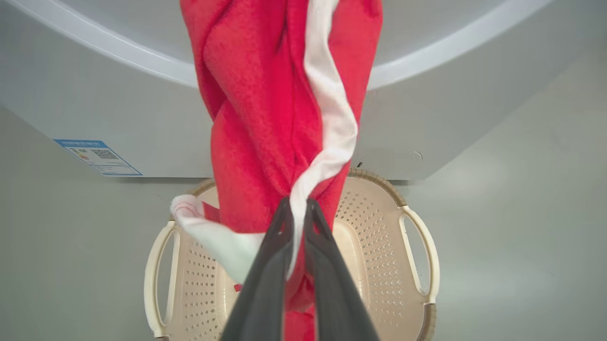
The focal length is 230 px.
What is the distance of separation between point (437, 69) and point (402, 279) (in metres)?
0.22

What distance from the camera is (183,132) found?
27.4cm

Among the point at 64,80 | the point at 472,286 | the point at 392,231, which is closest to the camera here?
the point at 64,80

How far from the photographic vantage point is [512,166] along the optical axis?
0.50 metres

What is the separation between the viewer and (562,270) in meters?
0.41

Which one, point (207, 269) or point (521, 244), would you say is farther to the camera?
point (521, 244)

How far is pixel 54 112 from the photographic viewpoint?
225 millimetres

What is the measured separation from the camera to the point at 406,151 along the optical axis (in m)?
0.35

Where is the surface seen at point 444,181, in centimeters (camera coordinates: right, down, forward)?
(28.1, 2.6, 46.2)

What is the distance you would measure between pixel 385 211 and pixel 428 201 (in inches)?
8.03

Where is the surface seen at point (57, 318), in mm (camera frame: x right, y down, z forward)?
(-344, 207, 298)

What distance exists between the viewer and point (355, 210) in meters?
0.33

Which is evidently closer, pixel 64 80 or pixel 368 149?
pixel 64 80

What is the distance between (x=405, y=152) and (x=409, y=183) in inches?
4.86

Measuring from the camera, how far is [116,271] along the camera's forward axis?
0.33m

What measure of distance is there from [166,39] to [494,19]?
0.26 meters

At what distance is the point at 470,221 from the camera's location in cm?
42.8
